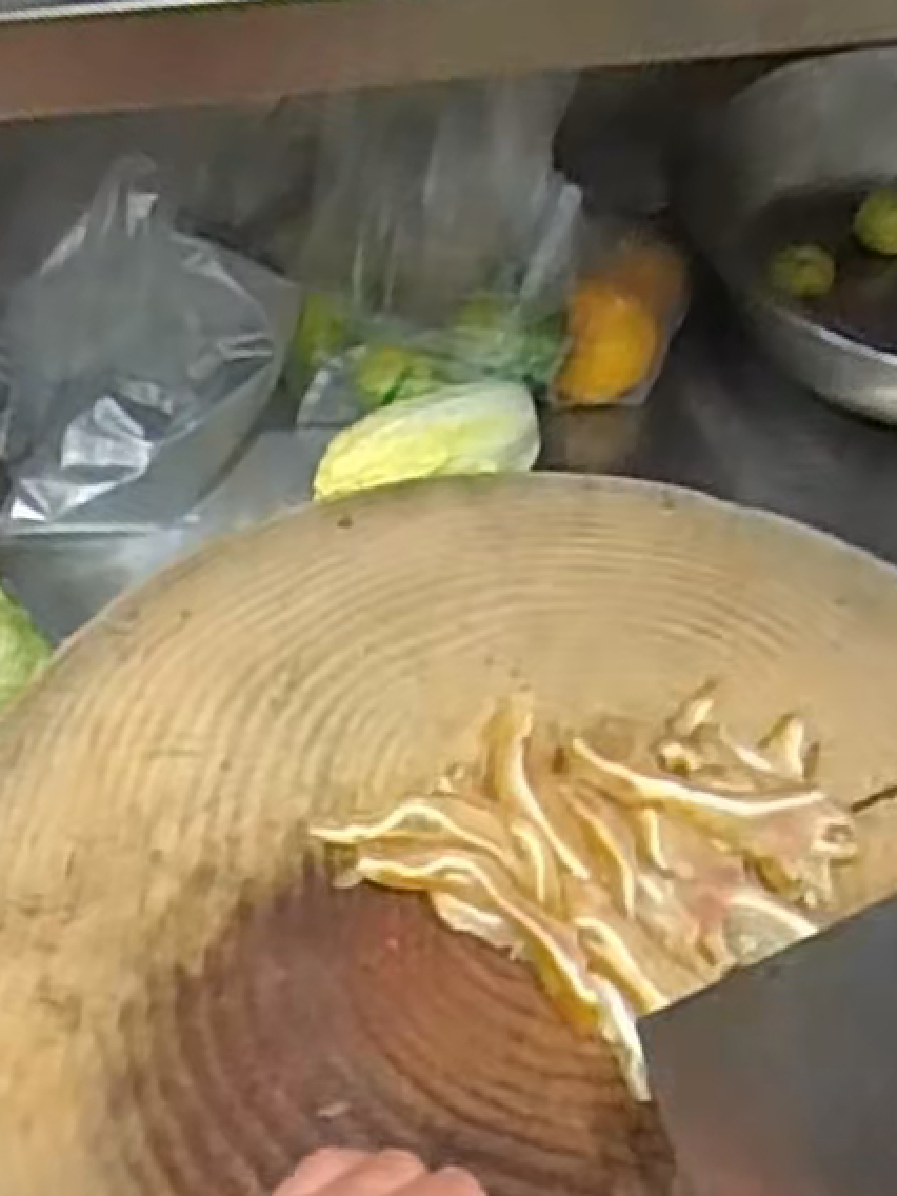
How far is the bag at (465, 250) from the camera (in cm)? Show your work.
Edge pixels: (292, 265), (683, 265)
Actual size ≈ 20.0 cm
Size in the image = 683 - 292 = 391 px
Focal length ≈ 1510 px
Depth = focal length · actual size / size in the image = 1510 · 20.0 / 391 = 77.2 cm
